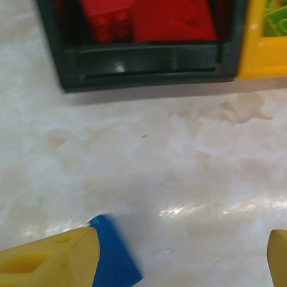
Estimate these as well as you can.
Operator: In the end effector's frame, what displacement reaches the blue lego at (114, 262)? No need to be exact. Reply in plain English.
Robot: To land the fingertips on the blue lego at (114, 262), translate the gripper 4 cm to the left, 6 cm down and 4 cm forward.
